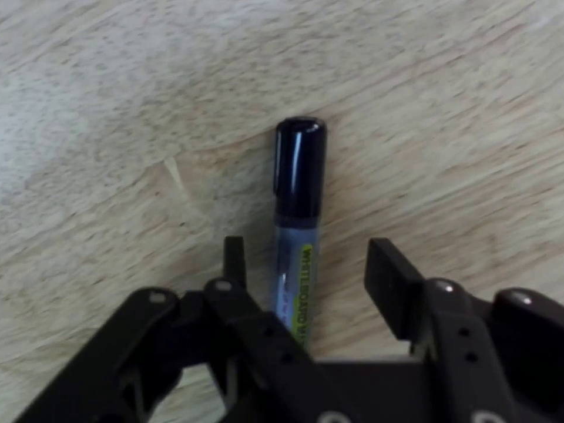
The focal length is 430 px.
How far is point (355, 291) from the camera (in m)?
0.188
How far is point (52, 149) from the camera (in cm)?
16.2
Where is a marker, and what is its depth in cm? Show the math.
Pixel: (301, 131)
Opposite edges: (276, 230), (318, 232)
Size in the image = sqrt((318 - 276)**2 + (232 - 230)**2) = 42 px
Actual size ~ 1.6 cm
Depth = focal length * actual size / size in the image = 430 * 1.6 / 42 = 16.4 cm
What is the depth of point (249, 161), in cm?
16.8
